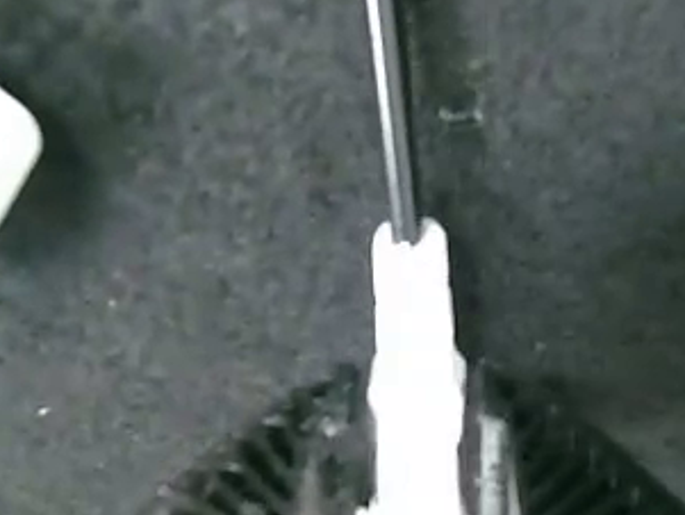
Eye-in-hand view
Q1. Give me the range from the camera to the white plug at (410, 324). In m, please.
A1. roughly 0.112 m

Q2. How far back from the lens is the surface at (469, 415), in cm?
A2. roughly 12.2 cm

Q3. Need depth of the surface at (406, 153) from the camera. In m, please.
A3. roughly 0.107 m

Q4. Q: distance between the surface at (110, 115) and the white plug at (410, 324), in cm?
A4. roughly 3.9 cm

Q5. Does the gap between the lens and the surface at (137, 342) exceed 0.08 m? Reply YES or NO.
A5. YES

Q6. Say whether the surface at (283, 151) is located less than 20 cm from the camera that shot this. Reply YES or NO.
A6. YES

